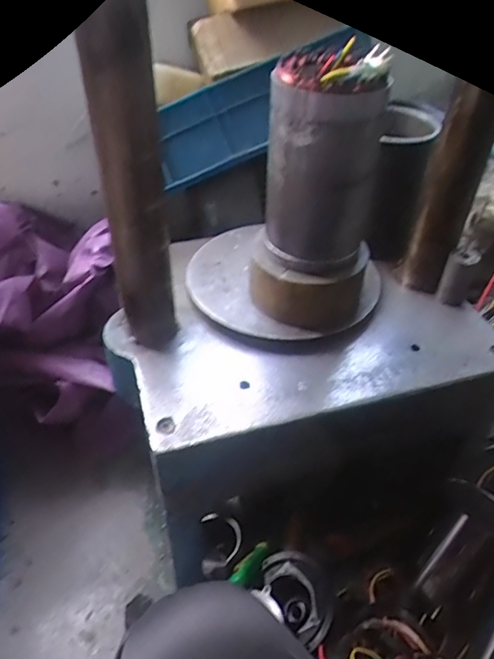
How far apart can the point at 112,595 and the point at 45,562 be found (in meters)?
0.130

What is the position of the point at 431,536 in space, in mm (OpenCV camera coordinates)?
(297, 333, 822)

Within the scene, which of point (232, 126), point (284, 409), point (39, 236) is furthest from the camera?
point (39, 236)

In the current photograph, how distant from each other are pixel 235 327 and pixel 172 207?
0.534 meters

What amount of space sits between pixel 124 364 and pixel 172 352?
0.060 metres

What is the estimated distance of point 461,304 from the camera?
695mm

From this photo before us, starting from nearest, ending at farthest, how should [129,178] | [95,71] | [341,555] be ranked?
[95,71] < [129,178] < [341,555]

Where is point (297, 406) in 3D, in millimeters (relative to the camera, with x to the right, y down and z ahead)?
(55, 85, 563)

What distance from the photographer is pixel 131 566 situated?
855mm

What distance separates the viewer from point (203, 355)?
62.9 cm

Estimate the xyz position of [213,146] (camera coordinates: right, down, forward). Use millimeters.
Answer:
(-55, -299, 834)

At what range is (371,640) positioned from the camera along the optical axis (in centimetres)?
68.2

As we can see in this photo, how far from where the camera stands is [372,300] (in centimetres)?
68.0

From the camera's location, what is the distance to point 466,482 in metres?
0.774

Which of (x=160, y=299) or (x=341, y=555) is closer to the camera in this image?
(x=160, y=299)

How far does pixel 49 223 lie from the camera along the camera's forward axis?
105.0cm

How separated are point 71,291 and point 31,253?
0.651 feet

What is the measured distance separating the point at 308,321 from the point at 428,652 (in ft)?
1.481

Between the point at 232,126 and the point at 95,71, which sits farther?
the point at 232,126

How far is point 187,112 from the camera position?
0.798 metres

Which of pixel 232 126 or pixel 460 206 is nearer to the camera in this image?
pixel 460 206

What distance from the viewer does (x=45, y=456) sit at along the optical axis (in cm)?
99.9

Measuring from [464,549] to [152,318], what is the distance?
56.5 centimetres
